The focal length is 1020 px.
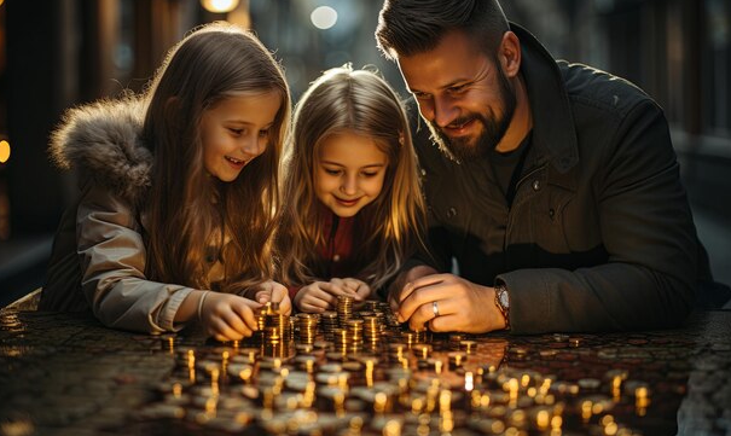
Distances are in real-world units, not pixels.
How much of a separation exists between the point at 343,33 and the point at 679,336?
6147cm

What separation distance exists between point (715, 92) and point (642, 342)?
13060 millimetres

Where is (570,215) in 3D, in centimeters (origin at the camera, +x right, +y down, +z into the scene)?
(69, -1, 345)

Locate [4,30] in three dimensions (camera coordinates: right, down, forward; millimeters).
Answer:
(-3718, -1927, 10538)

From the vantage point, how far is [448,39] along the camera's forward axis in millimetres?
3326

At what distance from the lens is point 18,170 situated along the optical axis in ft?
33.5

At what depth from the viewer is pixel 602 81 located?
3506mm

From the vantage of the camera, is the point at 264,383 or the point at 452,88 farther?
the point at 452,88

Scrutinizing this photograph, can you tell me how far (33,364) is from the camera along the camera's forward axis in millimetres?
2218

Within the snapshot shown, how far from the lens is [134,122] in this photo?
3.45m

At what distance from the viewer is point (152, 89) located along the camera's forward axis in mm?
3587

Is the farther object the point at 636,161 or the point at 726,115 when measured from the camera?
the point at 726,115

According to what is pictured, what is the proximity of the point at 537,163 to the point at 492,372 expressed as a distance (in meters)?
1.36

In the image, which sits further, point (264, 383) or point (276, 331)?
point (276, 331)

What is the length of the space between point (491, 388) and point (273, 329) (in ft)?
2.33

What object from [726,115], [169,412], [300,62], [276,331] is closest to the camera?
[169,412]

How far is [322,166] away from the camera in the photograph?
389 cm

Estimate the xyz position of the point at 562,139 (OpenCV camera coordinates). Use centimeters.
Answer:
(65, -26, 335)

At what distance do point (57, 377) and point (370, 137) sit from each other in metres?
2.03

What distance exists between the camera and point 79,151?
3166 millimetres

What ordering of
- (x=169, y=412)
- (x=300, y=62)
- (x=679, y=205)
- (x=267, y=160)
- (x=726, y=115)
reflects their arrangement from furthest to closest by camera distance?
(x=300, y=62) > (x=726, y=115) > (x=267, y=160) > (x=679, y=205) > (x=169, y=412)

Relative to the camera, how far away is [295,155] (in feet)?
13.1

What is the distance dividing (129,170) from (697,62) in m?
13.3
